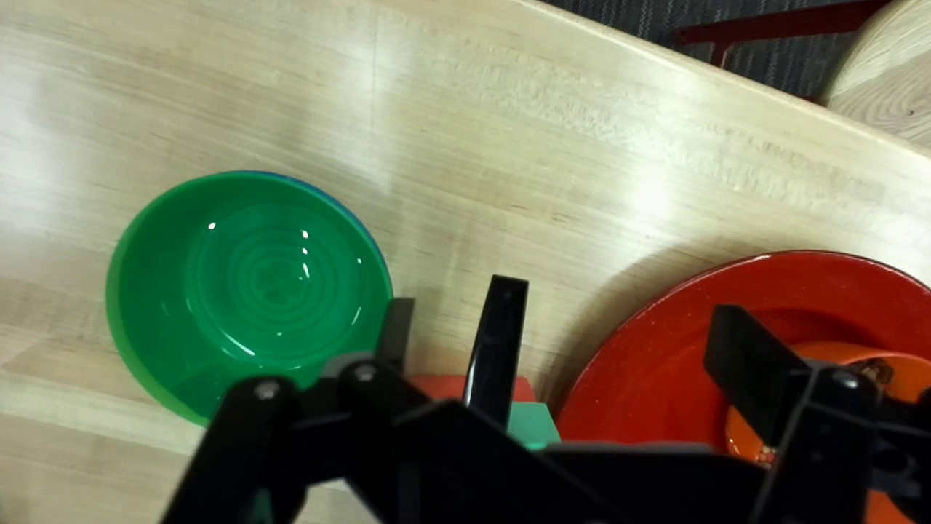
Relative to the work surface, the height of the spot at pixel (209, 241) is 0.015 m.
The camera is 0.277 m above the work surface.
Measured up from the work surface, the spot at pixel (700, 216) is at 0.000 m.
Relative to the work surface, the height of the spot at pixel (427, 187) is 0.000 m.
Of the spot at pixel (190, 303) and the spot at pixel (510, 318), the spot at pixel (190, 303) is lower.
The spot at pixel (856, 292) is 0.021 m above the work surface.
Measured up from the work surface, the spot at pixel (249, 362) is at 0.022 m.
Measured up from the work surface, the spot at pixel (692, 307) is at 0.021 m.
